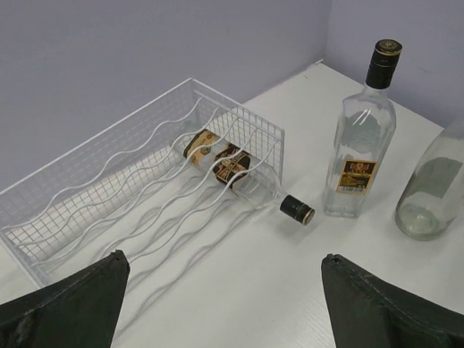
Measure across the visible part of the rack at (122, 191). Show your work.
True size ≈ 23.7 cm
Opposite edges: (105, 130), (176, 248)
Apparent size = √((176 - 105)² + (248 - 130)²) = 138 px
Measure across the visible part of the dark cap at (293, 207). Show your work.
True size ≈ 5.1 cm
Opposite edges: (282, 201), (311, 218)
Apparent size = √((311 - 282)² + (218 - 201)²) = 34 px
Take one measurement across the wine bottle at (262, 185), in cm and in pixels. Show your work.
True size ≈ 23.8 cm
Opposite edges: (192, 138), (310, 218)
Apparent size = √((310 - 192)² + (218 - 138)²) = 143 px
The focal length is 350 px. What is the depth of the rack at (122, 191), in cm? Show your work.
Distance from the camera = focal length × true size / apparent size = 350 × 23.7 / 138 = 60.1 cm
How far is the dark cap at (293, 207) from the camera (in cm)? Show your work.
Distance from the camera = focal length × true size / apparent size = 350 × 5.1 / 34 = 52.5 cm
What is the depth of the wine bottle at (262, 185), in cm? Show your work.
Distance from the camera = focal length × true size / apparent size = 350 × 23.8 / 143 = 58.3 cm
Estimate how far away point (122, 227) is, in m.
0.586
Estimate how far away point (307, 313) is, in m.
0.492
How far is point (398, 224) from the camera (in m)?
0.569
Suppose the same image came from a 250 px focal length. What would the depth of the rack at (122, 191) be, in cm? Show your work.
Distance from the camera = focal length × true size / apparent size = 250 × 23.7 / 138 = 42.9 cm
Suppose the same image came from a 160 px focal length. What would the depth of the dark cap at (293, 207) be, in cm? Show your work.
Distance from the camera = focal length × true size / apparent size = 160 × 5.1 / 34 = 24.0 cm
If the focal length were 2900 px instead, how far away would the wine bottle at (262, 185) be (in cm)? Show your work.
Distance from the camera = focal length × true size / apparent size = 2900 × 23.8 / 143 = 482.7 cm
